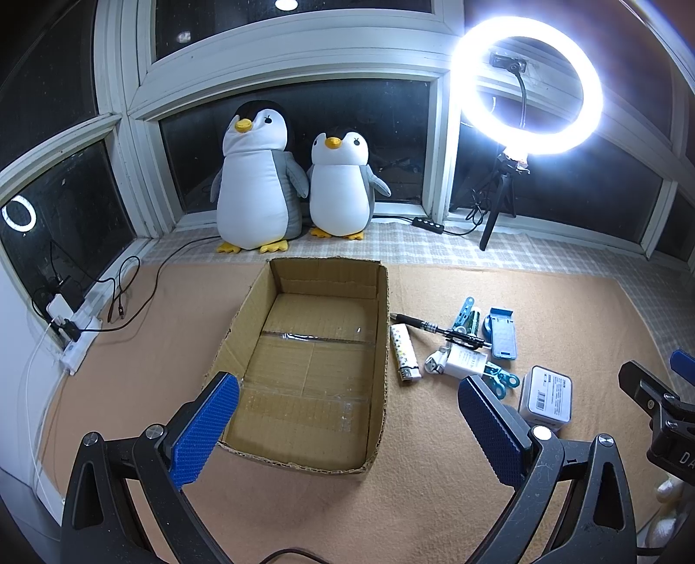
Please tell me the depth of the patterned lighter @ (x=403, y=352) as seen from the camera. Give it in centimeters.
around 31.5 centimeters
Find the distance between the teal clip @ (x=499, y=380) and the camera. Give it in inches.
around 10.9 inches
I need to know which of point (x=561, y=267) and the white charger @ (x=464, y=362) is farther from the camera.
point (x=561, y=267)
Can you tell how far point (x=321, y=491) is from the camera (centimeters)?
around 20.9 centimeters
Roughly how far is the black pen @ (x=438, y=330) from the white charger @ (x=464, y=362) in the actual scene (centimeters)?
around 5.7 centimeters
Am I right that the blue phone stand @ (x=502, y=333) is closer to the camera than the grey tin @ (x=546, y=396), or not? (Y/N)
N
